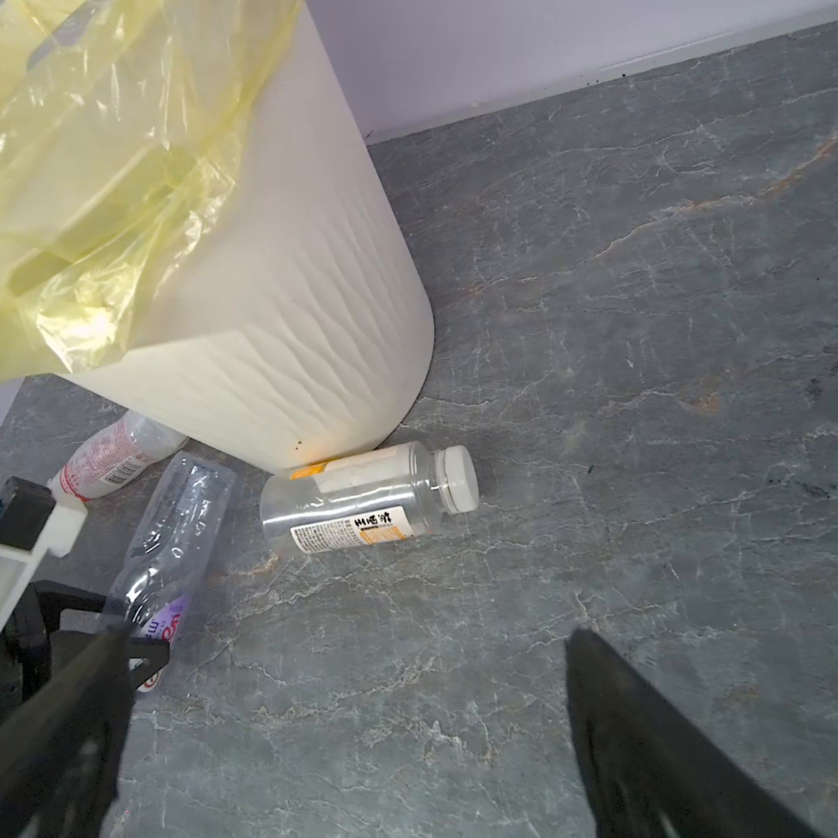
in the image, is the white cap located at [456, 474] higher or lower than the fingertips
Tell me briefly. The white cap located at [456, 474] is higher in the image.
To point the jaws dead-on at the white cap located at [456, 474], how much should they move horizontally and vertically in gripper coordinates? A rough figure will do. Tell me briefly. Move 0.07 metres right and 0.11 metres down.
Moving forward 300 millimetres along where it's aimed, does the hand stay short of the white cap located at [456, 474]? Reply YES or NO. NO.
